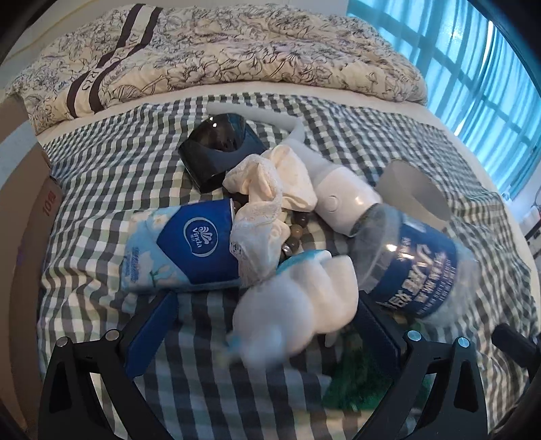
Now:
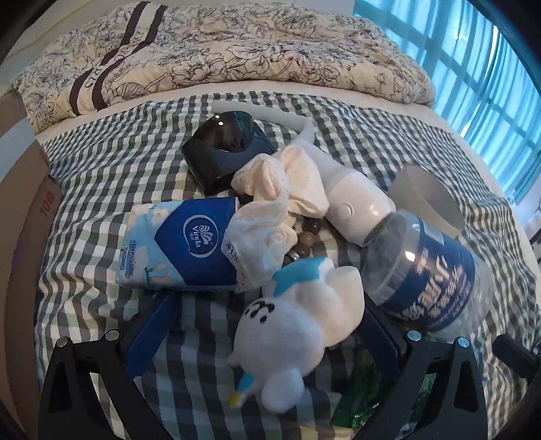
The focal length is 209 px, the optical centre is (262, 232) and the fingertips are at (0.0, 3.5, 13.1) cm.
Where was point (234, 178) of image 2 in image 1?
[227, 177]
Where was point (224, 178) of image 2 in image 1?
[217, 176]
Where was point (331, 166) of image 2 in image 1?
[318, 163]
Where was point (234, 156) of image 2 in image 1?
[227, 155]
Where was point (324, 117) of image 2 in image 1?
[315, 117]
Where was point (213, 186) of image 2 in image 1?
[207, 184]
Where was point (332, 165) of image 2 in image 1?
[320, 162]
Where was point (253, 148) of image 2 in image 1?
[245, 148]
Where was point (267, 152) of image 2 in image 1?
[259, 152]
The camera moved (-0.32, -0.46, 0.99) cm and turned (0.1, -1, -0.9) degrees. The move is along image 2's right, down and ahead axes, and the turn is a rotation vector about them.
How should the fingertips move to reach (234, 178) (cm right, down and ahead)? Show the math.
In image 1: (227, 177)
Lens distortion: small
Without the rotation = (227, 177) rotated by (-0.1, 1, 0.9) degrees = (232, 177)
Parallax in x = 232 - 234 = -2 px, too small to triangulate
Depth by eye ≈ 13.6 cm
Right of the camera = (x - centre x) · depth / focal length = (234 - 262) · 13.6 / 209 = -1.8 cm
Down from the camera = (y - centre y) · depth / focal length = (178 - 232) · 13.6 / 209 = -3.5 cm
Offset = (right, down, depth) - fingertips = (-1.8, -3.5, 13.6) - (0.0, 3.5, 13.1) = (-1.8, -7.0, 0.5) cm
Between the fingers? no
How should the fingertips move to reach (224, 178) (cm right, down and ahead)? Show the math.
In image 1: (217, 176)
Lens distortion: small
Without the rotation = (217, 176) rotated by (-0.1, 1, 0.9) degrees = (222, 176)
Parallax in x = 222 - 224 = -2 px, too small to triangulate
Depth by eye ≈ 14.4 cm
Right of the camera ≈ -2.7 cm
Down from the camera ≈ -3.9 cm
Offset = (right, down, depth) - fingertips = (-2.7, -3.9, 14.4) - (0.0, 3.5, 13.1) = (-2.7, -7.4, 1.3) cm
Between the fingers? no
